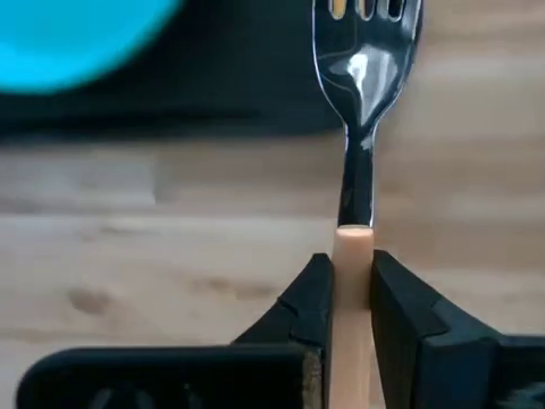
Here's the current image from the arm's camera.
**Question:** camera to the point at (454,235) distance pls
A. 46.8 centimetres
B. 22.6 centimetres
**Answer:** B

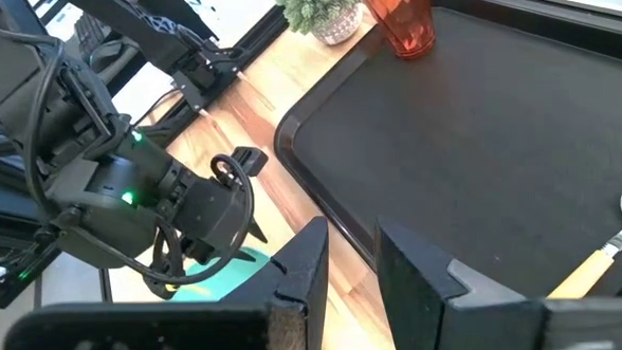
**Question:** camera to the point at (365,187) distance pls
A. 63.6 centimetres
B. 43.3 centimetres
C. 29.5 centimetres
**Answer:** B

